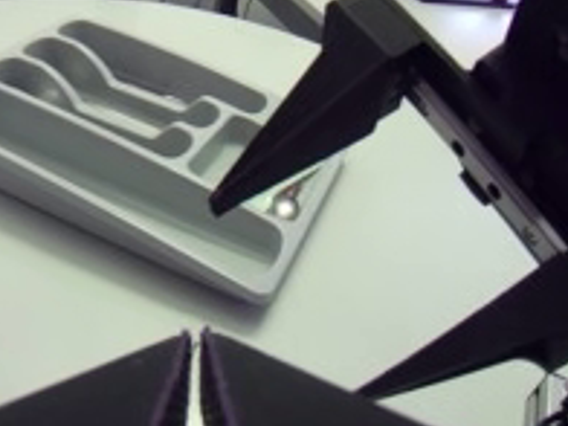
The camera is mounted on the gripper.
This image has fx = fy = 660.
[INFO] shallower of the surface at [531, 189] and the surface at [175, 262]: surface at [531, 189]
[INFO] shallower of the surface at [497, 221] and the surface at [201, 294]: surface at [201, 294]
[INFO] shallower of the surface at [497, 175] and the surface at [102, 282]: surface at [497, 175]
